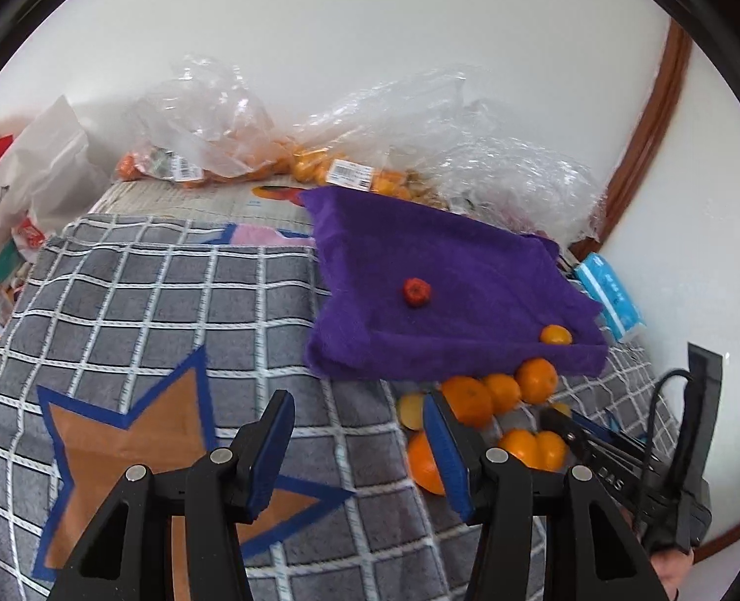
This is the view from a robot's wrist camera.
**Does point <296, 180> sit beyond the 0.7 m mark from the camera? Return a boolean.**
False

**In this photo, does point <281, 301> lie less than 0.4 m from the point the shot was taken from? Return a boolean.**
True

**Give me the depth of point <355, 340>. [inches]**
Point <355, 340> sits about 6.9 in away.

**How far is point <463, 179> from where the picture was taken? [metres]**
The camera is 0.388 m from point <463, 179>.

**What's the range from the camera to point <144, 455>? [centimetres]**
The depth is 10.9 cm.

